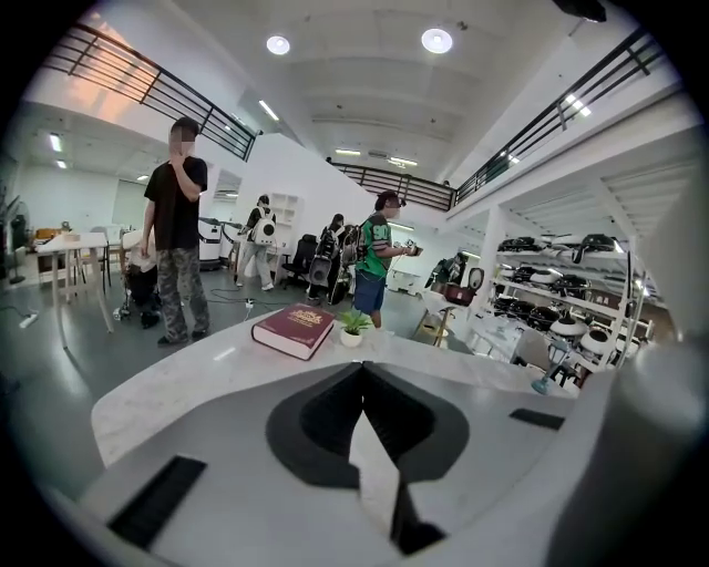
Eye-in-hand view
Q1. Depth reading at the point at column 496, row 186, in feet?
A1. 6.8

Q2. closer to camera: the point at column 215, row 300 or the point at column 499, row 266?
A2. point at column 215, row 300

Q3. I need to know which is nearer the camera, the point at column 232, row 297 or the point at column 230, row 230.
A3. point at column 232, row 297

